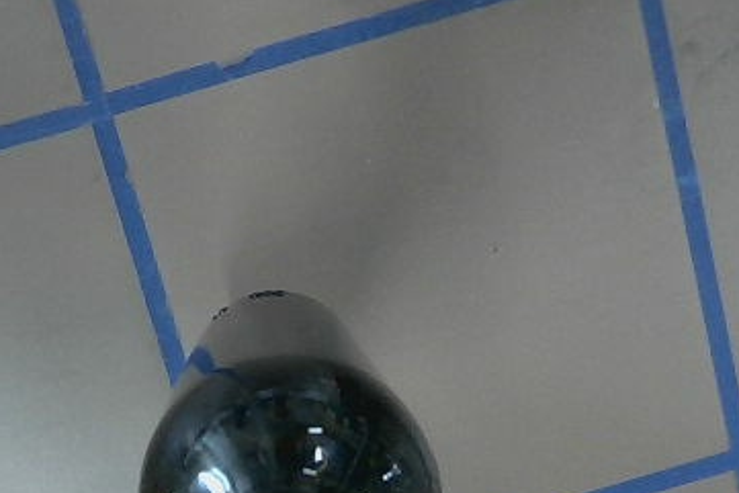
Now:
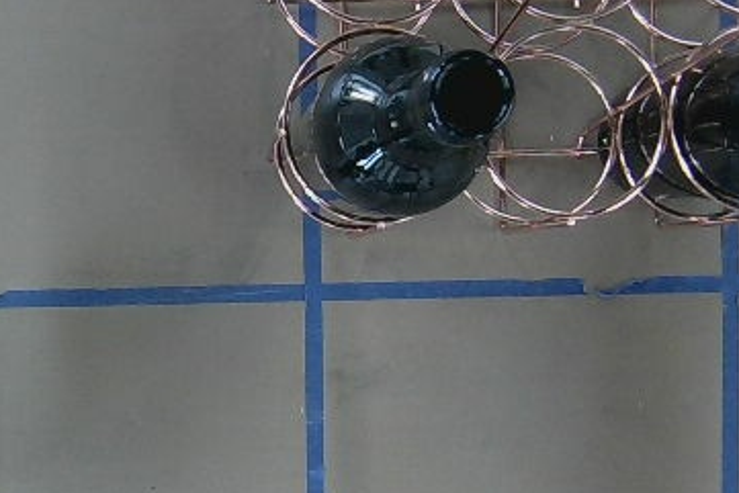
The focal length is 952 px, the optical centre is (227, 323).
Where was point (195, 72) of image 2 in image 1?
out of view
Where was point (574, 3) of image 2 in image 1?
out of view
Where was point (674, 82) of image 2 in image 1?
out of view
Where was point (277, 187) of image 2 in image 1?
out of view
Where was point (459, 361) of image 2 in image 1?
out of view
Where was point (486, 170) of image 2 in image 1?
out of view
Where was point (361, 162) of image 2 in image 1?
out of view
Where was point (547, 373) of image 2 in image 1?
out of view
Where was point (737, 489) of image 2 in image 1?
out of view
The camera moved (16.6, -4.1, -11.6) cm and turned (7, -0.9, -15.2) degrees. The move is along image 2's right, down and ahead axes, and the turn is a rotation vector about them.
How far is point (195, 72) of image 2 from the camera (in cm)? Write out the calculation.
Match in image 1: out of view, so can't triangulate
Estimated depth ≈ 53.3 cm
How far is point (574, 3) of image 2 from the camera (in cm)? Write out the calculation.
Match in image 1: out of view, so can't triangulate
Estimated depth ≈ 53.2 cm
